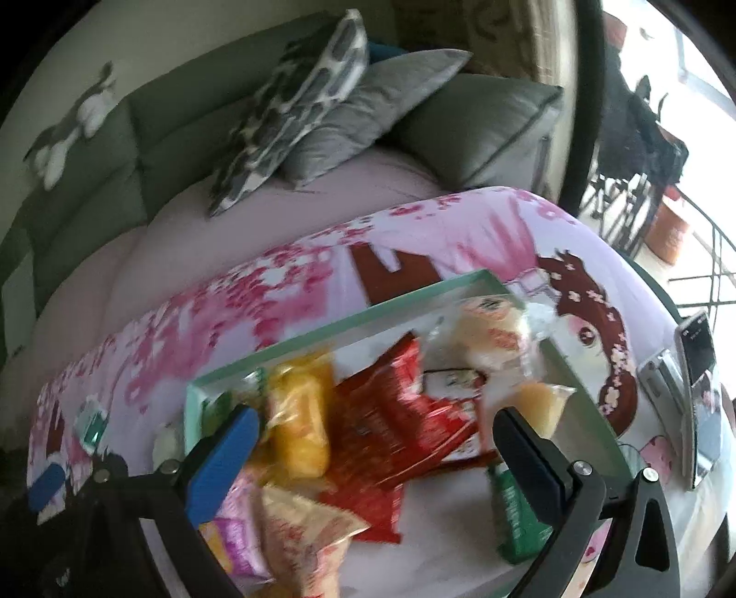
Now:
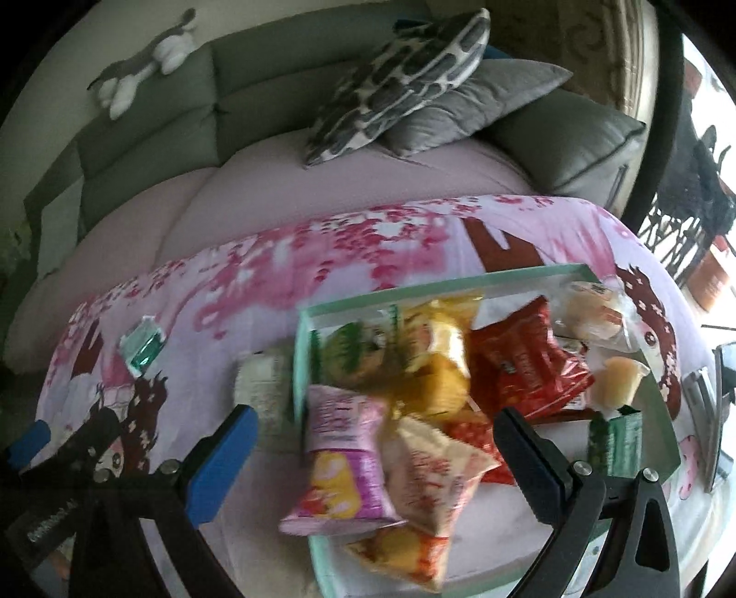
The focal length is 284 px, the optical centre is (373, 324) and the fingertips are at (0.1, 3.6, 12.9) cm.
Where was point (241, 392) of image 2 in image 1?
[156, 464]
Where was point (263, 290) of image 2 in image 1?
[171, 361]
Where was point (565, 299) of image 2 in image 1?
[453, 323]
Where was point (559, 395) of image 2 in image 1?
[428, 453]
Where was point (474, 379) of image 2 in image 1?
[341, 437]
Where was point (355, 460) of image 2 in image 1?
[223, 527]
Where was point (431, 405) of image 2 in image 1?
[288, 473]
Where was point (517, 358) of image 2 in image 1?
[369, 417]
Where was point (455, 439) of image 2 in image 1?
[320, 503]
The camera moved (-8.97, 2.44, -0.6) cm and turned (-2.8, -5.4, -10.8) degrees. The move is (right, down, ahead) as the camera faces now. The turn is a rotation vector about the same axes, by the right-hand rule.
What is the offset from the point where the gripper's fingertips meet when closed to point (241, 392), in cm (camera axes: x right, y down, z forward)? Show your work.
Same point in image 1: (156, 464)
Lens distortion: too large to triangulate
Estimated depth ≈ 20.4 cm
Right of the camera ≈ -10.6 cm
Down from the camera ≈ 5.4 cm
Offset = (right, down, depth) - fingertips = (-10.6, 5.4, 20.4) - (0.1, 3.6, 12.9) = (-10.7, 1.8, 7.5) cm
Is that point where the fingertips would close? no
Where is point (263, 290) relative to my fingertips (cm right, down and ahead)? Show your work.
Same point in image 1: (171, 361)
Lens distortion: too large to triangulate
Estimated depth ≈ 29.1 cm
Right of the camera ≈ -12.0 cm
Down from the camera ≈ -3.7 cm
Offset = (right, down, depth) - fingertips = (-12.0, -3.7, 29.1) - (0.1, 3.6, 12.9) = (-12.1, -7.3, 16.2) cm
Is that point where the fingertips would close? no
